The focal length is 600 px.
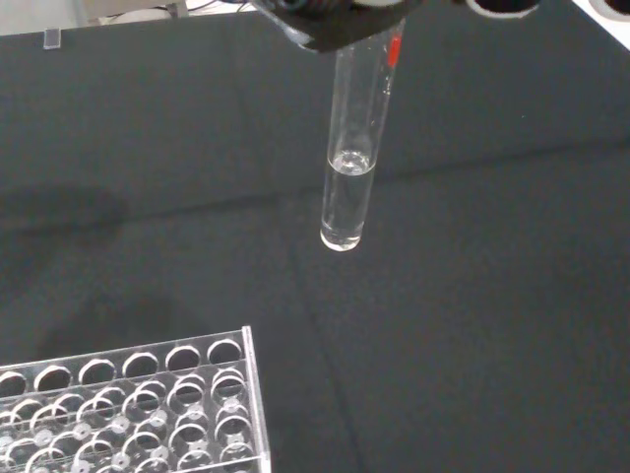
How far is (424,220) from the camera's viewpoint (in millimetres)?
537

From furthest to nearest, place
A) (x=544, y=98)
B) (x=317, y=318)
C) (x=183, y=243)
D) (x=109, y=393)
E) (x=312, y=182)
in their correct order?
(x=544, y=98) > (x=312, y=182) > (x=183, y=243) > (x=317, y=318) > (x=109, y=393)

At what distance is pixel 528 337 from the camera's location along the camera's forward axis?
0.459m

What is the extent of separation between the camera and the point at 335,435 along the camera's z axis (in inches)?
15.71

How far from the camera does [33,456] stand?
0.371 metres

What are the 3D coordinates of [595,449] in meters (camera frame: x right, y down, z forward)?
(0.183, 0.141, 0.402)

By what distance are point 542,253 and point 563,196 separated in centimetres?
8.2

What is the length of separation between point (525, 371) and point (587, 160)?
0.269m

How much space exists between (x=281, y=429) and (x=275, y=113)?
0.346 meters

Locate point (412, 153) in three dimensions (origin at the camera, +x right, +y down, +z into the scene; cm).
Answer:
(9.5, -8.4, 59.9)

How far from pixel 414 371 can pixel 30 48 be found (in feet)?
1.842

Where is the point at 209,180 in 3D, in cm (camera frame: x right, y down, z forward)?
(-10.0, -5.2, 55.6)

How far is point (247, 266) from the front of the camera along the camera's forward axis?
0.490 metres

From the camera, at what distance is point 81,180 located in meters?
0.547

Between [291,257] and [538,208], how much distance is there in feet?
0.770

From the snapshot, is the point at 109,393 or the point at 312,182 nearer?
the point at 109,393

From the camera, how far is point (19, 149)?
571mm

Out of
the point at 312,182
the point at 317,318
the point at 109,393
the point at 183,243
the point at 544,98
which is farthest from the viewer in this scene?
the point at 544,98

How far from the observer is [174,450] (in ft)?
1.255

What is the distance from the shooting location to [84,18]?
125.6 cm

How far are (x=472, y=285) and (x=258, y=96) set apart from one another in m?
0.312

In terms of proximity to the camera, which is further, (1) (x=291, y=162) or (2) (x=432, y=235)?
(1) (x=291, y=162)

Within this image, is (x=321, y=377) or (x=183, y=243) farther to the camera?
(x=183, y=243)
